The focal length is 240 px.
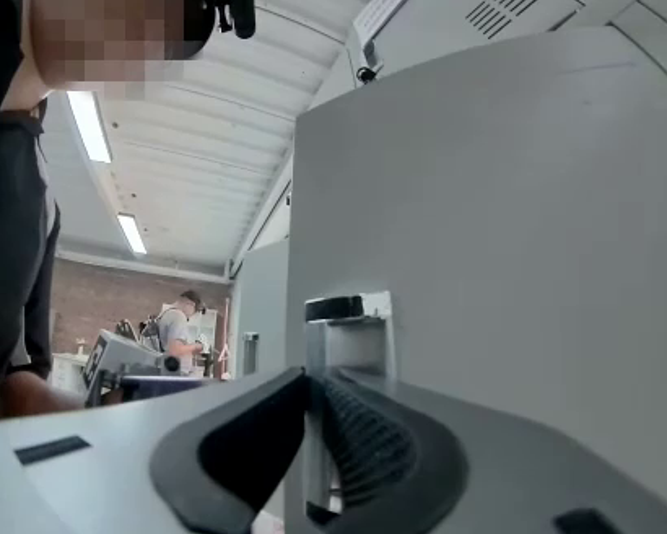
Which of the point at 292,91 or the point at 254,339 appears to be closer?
the point at 254,339

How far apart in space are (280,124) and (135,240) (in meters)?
2.492

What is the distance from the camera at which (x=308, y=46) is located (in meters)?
1.241

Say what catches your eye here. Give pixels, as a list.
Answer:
- metal latch plate [347, 321]

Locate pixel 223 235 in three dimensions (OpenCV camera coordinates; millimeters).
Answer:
(-1623, -459, 3423)

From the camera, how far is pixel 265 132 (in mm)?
1894

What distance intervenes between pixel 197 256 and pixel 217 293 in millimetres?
771

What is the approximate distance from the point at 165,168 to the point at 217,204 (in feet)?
2.477

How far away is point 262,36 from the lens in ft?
3.764

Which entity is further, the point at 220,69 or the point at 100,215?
the point at 100,215

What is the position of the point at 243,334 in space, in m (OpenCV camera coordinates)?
(-0.149, 0.114, 0.390)

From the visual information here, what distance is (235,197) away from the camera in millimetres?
2668

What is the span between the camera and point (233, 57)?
4.116 ft

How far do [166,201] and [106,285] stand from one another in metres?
2.416

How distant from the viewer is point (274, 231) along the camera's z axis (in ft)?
9.538

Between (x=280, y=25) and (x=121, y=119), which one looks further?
(x=121, y=119)

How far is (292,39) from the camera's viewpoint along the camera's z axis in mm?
1191

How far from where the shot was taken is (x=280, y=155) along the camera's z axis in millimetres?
2156
